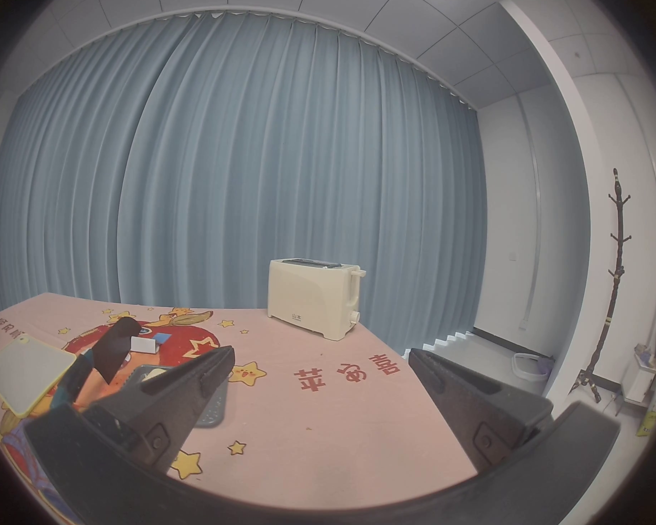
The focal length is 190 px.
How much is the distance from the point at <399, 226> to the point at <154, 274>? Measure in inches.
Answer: ~63.1 in
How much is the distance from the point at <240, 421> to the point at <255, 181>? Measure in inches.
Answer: ~40.5 in
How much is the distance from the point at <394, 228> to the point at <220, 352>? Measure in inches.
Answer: ~53.0 in
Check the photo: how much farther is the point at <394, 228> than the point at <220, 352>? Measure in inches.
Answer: ~47.5 in
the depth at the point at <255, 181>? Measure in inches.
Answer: ~36.4 in
